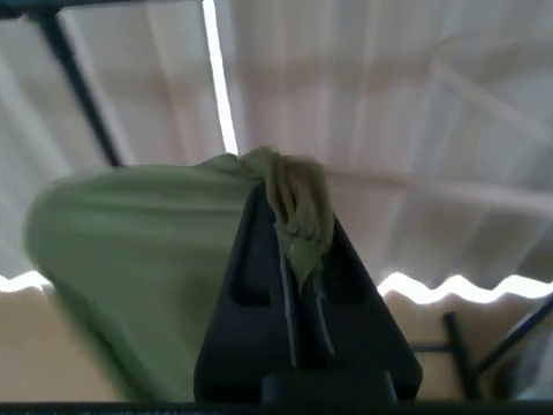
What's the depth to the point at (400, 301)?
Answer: 125.3 cm
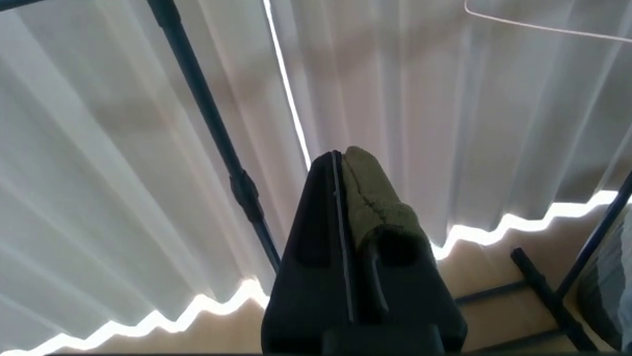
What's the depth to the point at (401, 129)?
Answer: 83.0 cm
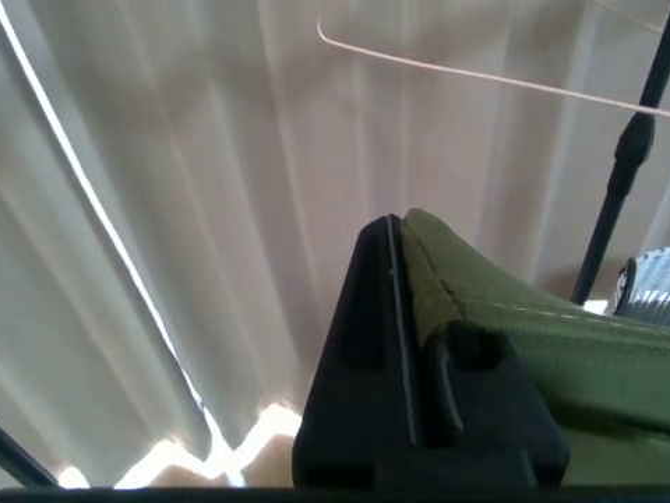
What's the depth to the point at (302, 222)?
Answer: 76.9 cm
